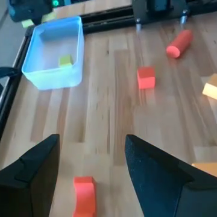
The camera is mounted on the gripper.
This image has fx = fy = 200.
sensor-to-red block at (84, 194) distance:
28.8 cm
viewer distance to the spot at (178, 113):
37.0 cm
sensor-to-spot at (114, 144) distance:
34.8 cm
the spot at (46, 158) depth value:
7.2 cm
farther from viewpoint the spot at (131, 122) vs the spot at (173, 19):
The spot at (173, 19)
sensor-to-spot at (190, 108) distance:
37.2 cm
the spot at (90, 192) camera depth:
28.8 cm
